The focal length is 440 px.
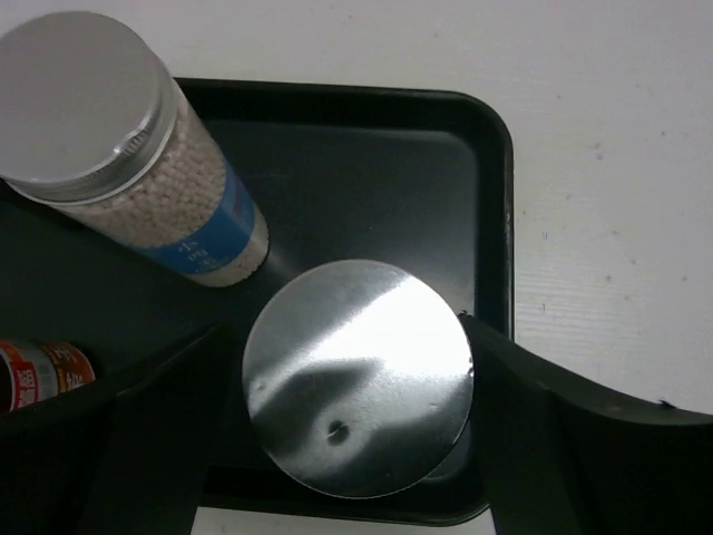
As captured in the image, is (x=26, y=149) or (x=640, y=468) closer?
(x=640, y=468)

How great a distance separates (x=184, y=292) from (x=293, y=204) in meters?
0.085

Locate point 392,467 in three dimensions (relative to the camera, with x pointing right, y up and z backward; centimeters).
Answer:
(0.8, -4.5, -10.1)

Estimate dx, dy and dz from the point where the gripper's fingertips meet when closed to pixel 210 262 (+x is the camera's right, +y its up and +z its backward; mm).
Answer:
(-66, 24, -62)

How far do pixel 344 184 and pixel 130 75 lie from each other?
162 mm

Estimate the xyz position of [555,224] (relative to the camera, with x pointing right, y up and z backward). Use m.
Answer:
(0.121, 0.029, -0.269)

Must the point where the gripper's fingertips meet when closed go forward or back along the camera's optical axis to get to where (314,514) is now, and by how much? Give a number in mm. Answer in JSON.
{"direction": "forward", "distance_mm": 67}

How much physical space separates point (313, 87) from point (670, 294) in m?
0.247

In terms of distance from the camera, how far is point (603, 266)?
0.862ft

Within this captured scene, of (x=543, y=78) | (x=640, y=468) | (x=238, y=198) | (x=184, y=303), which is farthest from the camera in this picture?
(x=543, y=78)

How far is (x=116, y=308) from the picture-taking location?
0.859 feet

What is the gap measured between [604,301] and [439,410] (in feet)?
0.658

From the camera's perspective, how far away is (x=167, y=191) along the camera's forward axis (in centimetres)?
14.6

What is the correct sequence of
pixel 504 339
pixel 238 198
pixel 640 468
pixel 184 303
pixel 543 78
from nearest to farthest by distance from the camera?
pixel 640 468 → pixel 504 339 → pixel 238 198 → pixel 184 303 → pixel 543 78

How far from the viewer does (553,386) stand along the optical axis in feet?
0.276

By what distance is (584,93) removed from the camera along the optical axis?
28.9 centimetres

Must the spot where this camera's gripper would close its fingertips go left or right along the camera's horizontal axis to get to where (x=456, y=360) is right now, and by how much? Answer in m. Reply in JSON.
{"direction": "right", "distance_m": 0.029}

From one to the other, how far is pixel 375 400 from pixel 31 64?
0.448 feet

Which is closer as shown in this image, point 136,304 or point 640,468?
point 640,468

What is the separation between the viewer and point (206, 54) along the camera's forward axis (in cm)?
29.9

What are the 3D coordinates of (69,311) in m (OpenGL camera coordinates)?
(-0.174, -0.024, -0.262)

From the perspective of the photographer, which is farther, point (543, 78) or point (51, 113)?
point (543, 78)

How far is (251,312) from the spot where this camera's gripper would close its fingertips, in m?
0.125

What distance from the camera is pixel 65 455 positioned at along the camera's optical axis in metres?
0.067

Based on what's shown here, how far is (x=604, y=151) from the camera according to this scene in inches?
10.99

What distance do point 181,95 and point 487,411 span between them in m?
0.136

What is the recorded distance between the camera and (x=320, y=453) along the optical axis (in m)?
0.102
